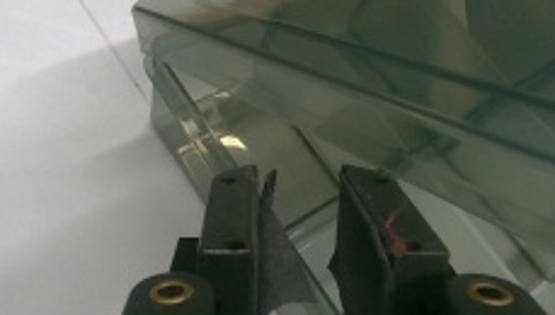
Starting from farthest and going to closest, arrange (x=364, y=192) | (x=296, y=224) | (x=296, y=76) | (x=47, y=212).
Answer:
(x=296, y=224)
(x=47, y=212)
(x=296, y=76)
(x=364, y=192)

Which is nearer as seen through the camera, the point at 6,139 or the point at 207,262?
the point at 207,262

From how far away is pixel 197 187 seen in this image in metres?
0.174

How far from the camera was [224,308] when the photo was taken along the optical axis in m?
0.076

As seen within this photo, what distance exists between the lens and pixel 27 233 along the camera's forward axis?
0.503ft

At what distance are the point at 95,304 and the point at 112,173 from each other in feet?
0.140

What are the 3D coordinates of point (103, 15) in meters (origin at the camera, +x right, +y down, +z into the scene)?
(-0.065, -0.053, 0.196)

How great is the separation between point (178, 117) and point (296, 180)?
65mm

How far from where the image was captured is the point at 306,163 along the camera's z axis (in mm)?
191

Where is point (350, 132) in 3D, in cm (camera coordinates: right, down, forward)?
(1.9, -0.7, 14.2)

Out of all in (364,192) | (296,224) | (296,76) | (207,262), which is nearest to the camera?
(207,262)

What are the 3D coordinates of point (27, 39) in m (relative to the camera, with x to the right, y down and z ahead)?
(-0.088, -0.041, 0.183)

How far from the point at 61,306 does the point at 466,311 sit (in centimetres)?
11.9

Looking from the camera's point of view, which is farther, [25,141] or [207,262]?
[25,141]

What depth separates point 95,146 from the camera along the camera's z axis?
0.172m

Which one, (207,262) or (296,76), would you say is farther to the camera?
(296,76)

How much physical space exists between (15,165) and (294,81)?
3.68 inches

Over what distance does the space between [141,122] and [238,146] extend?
3.5cm

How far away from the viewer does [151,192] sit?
170 mm

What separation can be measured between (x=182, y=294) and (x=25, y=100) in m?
0.128

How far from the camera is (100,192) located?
6.52 inches

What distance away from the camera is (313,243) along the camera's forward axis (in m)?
0.176

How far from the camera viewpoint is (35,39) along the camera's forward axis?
0.602 feet
